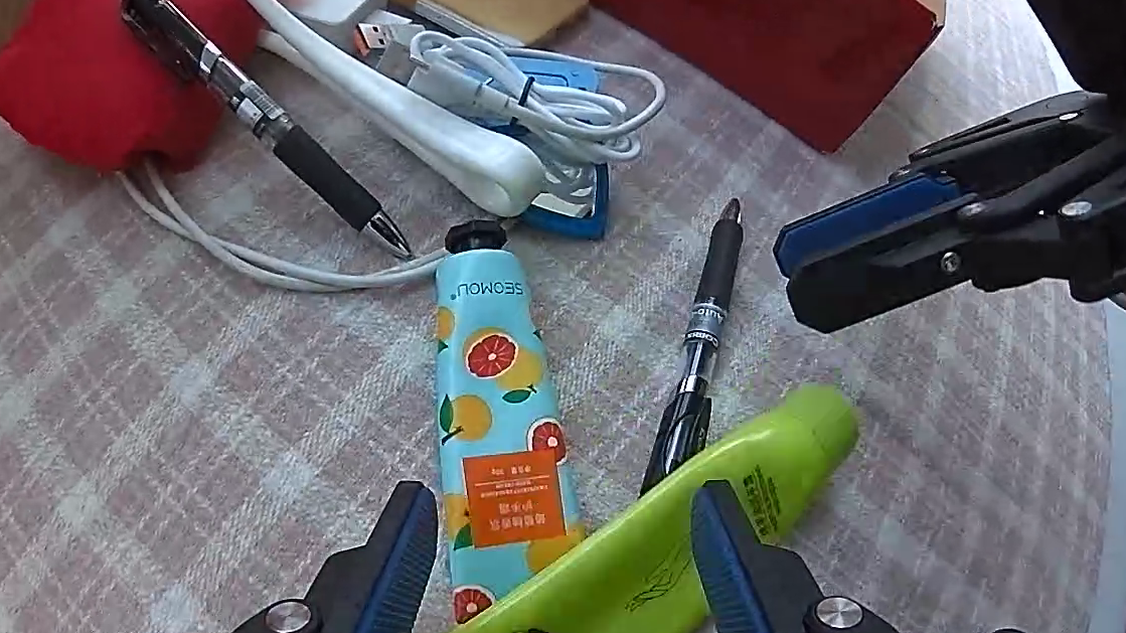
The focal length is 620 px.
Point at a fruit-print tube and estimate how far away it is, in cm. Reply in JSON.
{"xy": [512, 519], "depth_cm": 14.6}
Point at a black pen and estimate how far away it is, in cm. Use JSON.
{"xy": [160, 24], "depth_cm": 14.4}
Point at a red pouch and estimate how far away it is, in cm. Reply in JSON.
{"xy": [70, 84], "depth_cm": 13.9}
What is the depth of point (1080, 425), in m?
0.243
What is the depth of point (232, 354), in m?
0.153
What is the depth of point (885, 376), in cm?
21.3
